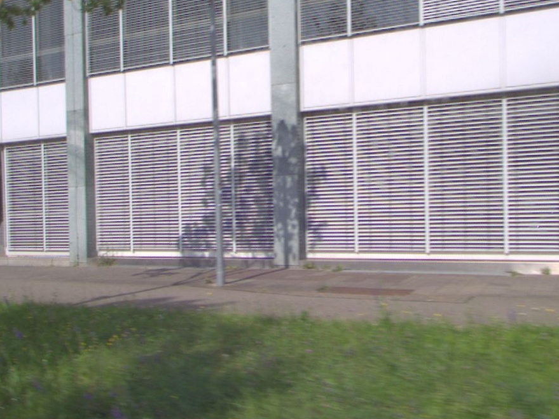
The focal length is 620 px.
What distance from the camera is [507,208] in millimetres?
10616

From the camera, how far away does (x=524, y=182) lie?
10.6 m

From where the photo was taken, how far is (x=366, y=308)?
279 inches

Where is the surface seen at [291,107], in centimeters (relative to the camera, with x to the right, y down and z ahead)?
(24, -189, 1211)

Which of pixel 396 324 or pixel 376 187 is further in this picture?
pixel 376 187

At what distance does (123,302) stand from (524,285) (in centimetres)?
559

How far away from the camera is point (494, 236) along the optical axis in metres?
10.8

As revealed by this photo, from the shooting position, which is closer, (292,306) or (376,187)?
(292,306)

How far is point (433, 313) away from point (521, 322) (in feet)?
4.25

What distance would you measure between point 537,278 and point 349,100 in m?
4.54

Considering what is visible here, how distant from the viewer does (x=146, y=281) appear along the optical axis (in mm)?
10637

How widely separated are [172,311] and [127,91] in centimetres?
827

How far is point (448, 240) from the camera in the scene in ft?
36.7

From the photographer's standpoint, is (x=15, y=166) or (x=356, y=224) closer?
(x=356, y=224)

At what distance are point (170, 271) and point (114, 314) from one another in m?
5.42

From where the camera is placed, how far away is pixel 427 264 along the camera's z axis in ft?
35.8

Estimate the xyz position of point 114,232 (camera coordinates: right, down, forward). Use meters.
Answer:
(-3.78, 0.51, 14.41)

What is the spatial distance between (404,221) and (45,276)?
6945mm

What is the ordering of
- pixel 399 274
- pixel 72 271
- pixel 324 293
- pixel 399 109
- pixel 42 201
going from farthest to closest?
pixel 42 201 → pixel 72 271 → pixel 399 109 → pixel 399 274 → pixel 324 293

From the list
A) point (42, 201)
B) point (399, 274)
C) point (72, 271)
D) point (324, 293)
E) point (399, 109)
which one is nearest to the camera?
point (324, 293)

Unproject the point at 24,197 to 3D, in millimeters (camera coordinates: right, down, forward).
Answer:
(-6414, -296, 15818)

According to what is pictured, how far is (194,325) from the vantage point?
247 inches

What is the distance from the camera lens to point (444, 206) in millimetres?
11181
